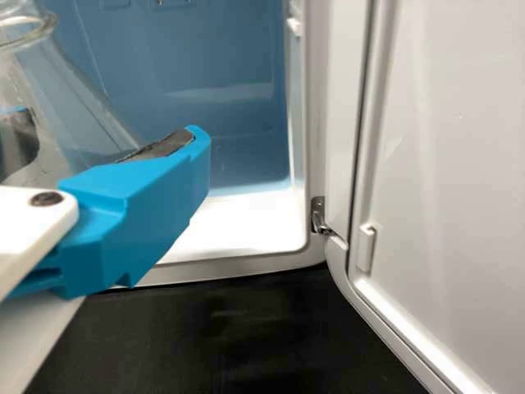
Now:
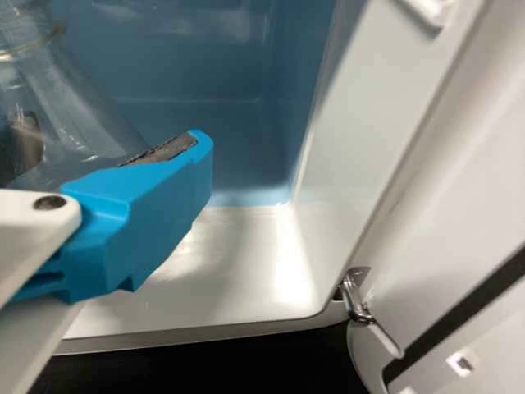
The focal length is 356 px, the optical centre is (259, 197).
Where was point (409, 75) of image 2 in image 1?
[295, 61]
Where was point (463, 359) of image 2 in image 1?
[371, 227]
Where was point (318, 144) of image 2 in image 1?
[289, 130]
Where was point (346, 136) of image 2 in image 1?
[292, 113]
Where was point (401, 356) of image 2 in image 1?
[347, 247]
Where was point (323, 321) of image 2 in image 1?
[314, 258]
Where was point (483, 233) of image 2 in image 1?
[343, 131]
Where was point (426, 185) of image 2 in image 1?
[321, 119]
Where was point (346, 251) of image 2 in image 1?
[303, 183]
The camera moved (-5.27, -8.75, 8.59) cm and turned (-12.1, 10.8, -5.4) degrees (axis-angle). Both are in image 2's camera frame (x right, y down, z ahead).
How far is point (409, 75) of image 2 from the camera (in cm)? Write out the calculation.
In image 1: (295, 61)
Lens distortion: small
With the camera's turn undone = (295, 61) rotated by (12.1, -10.8, 5.4) degrees = (246, -32)
Parallax in x = 246 - 409 = -163 px
Pixels from centre = 246 - 259 = -13 px
Depth = (focal length · move right - pixels from centre · move ahead) / parallax = (356 · (-5.27) - (-13) · 8.59) / (-163) = (-1876.12 - (-111.67)) / (-163) = -1764.45 / (-163) = 10.8 cm
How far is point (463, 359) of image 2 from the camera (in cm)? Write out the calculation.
In image 1: (371, 227)
Lens distortion: small
With the camera's turn undone = (371, 227) rotated by (12.1, -10.8, 5.4) degrees = (301, 159)
Parallax in y = 159 - 359 = -200 px
Pixels from centre = 159 - 197 = -38 px
Depth = (focal length · move down - pixels from centre · move ahead) / parallax = (356 · (-8.75) - (-38) · 8.59) / (-200) = (-3115 - (-326.42)) / (-200) = -2788.58 / (-200) = 13.9 cm
